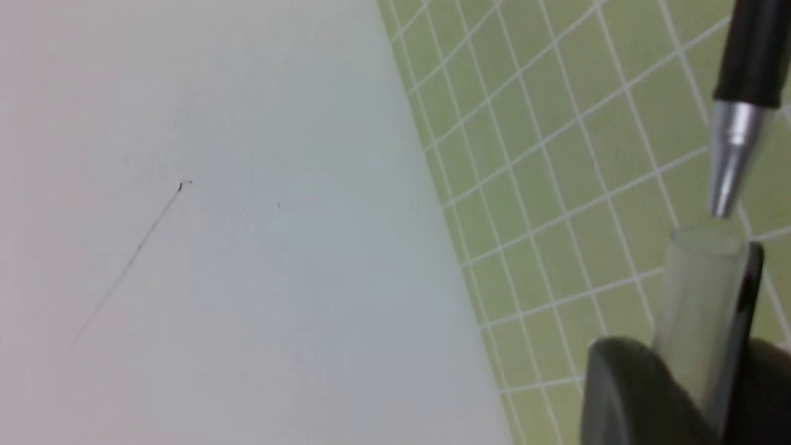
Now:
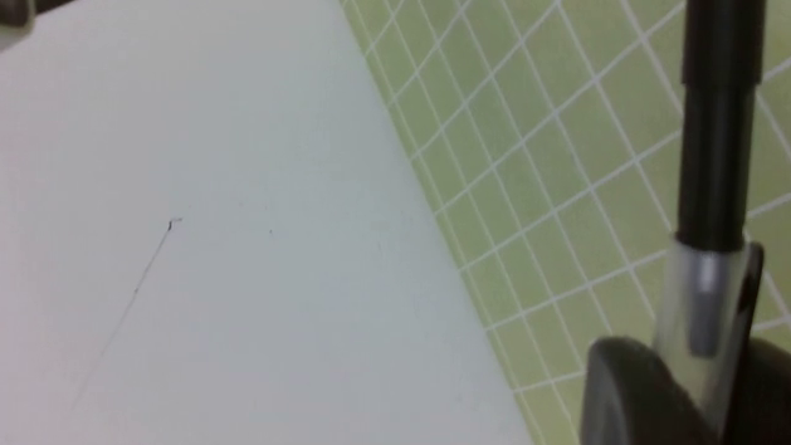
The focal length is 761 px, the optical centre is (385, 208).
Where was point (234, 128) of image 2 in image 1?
[253, 99]
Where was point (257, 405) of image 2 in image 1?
[246, 375]
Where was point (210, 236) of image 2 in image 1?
[218, 203]
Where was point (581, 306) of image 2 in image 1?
[582, 312]
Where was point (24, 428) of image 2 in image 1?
[13, 371]
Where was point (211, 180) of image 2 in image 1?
[225, 147]
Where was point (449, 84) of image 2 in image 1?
[475, 79]
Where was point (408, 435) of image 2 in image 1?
[392, 423]
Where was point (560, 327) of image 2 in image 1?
[557, 332]
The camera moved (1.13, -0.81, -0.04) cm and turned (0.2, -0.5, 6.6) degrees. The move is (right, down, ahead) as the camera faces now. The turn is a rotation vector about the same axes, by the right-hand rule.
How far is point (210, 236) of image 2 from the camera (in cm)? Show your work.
In image 1: (218, 203)
Lens distortion: small
With the camera's turn undone = (218, 203) rotated by (-0.2, 0.5, -6.6) degrees = (226, 224)
Disparity in x = 226 − 210 = 16 px
Pixels from centre = 226 − 385 = -159 px
Depth = (focal length × move right − pixels from centre × move ahead) / disparity = (761 × 1.13 − (-159) × (-0.04)) / 16 = (859.93 − 6.36) / 16 = 853.57 / 16 = 53.3 cm
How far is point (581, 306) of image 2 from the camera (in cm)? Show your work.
In image 1: (582, 312)
Lens distortion: small
With the camera's turn undone = (582, 312) rotated by (-0.2, 0.5, -6.6) degrees = (600, 291)
Disparity in x = 600 − 581 = 19 px
Pixels from centre = 600 − 385 = 215 px
Depth = (focal length × move right − pixels from centre × move ahead) / disparity = (761 × 1.13 − 215 × (-0.04)) / 19 = (859.93 − (-8.6)) / 19 = 868.53 / 19 = 45.7 cm
